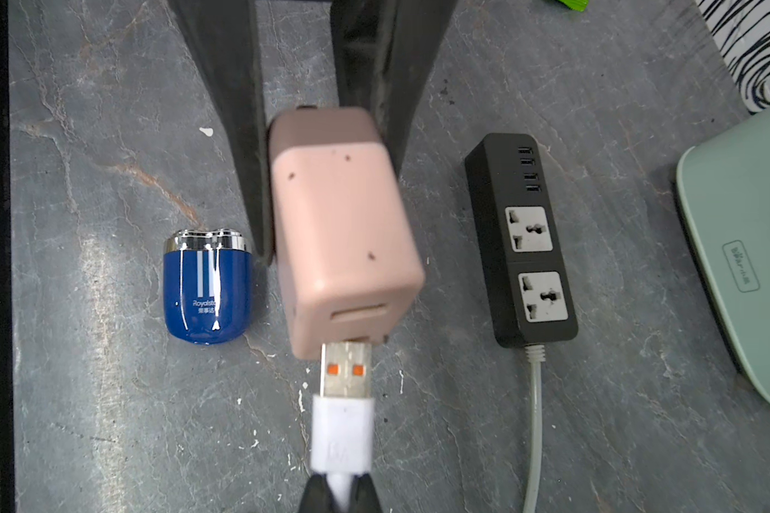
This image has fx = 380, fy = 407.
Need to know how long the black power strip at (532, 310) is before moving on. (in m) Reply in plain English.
My estimate is 0.157 m.
